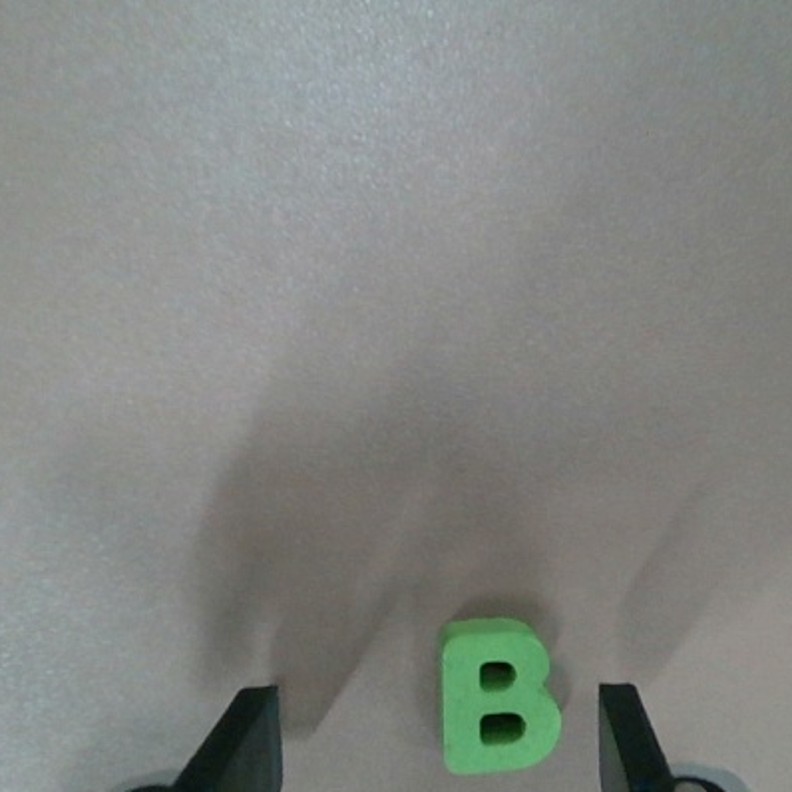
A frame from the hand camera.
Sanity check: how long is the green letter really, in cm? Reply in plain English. Measured along its longest side, the green letter is about 3.1 centimeters.
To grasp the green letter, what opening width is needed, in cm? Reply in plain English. The green letter is roughly 2.2 centimeters across.
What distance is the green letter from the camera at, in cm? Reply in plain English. Along the camera's viewing axis, the green letter is 16.3 centimeters out.
